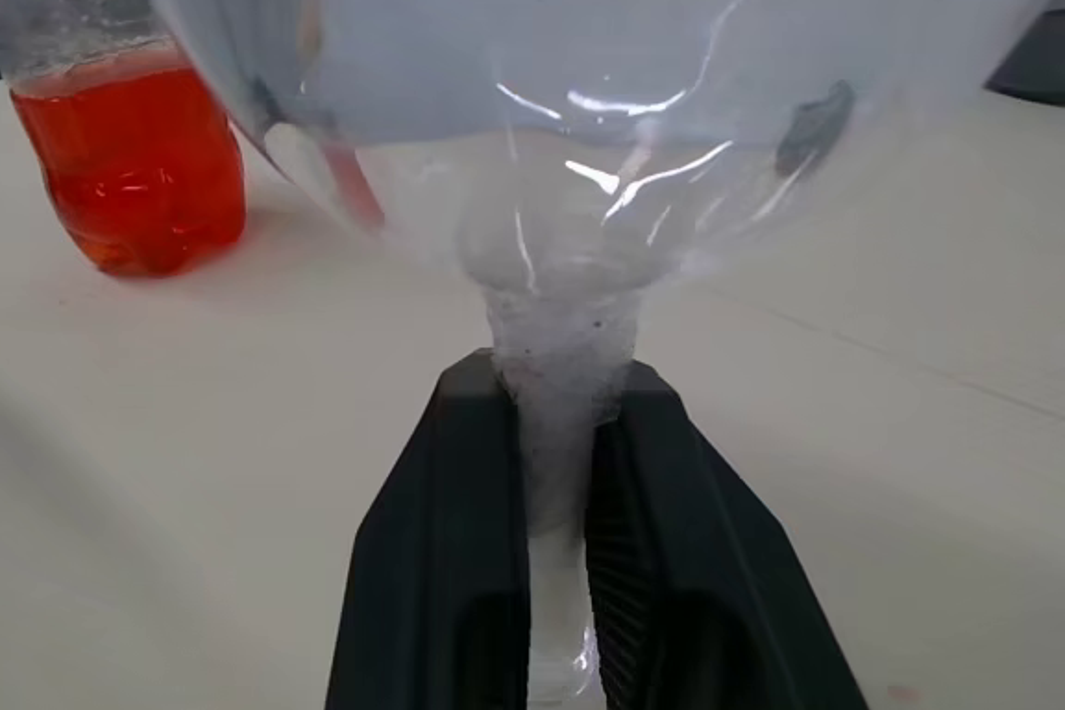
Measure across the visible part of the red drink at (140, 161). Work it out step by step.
True span ≈ 8.1 cm
Edges: (102, 63), (181, 268)
Span in the image = √((181 − 102)² + (268 − 63)²) = 220 px
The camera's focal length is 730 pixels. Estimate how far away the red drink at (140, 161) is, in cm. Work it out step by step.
Depth = focal length × true span / span in the image = 730 × 8.1 / 220 = 26.9 cm
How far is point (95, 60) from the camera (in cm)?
24.5
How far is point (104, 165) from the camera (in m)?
0.26
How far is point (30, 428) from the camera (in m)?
0.22
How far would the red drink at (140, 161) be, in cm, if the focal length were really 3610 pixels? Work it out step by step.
Depth = focal length × true span / span in the image = 3610 × 8.1 / 220 = 132.9 cm
